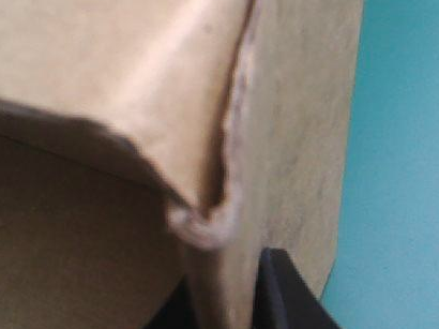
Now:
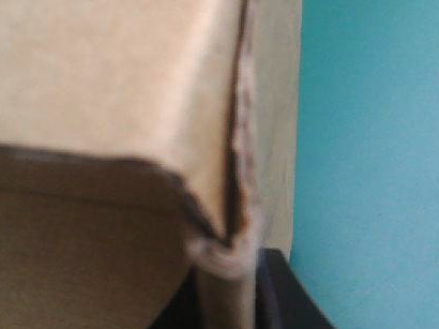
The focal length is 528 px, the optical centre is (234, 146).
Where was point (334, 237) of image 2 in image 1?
[343, 289]
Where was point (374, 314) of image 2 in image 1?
out of view
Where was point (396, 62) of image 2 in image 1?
[416, 112]
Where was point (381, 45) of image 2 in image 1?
[401, 94]
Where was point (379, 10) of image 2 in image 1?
[400, 60]
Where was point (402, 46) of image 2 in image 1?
[422, 96]
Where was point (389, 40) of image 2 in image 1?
[409, 89]
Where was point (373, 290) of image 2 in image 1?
out of view
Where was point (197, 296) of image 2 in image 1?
on the gripper
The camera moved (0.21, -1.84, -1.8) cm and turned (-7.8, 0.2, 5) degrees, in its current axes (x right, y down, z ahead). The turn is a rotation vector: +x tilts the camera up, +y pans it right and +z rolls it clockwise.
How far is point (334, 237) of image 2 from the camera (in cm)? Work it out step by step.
In image 1: (343, 289)
Lens distortion: small
Without the rotation = (343, 289) rotated by (7.8, -0.2, -5) degrees = (347, 205)
Disparity in y = 205 - 237 = -32 px
Pixels from centre = 205 - 146 = 59 px
Depth = (focal length * move down - pixels from centre * move ahead) / disparity = (528 * (-1.84) - 59 * (-1.8)) / (-32) = (-971.52 - (-106.2)) / (-32) = -865.32 / (-32) = 27.0 cm
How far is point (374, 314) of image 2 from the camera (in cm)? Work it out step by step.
In image 1: out of view, so can't triangulate
Depth by eye ~ 24.3 cm
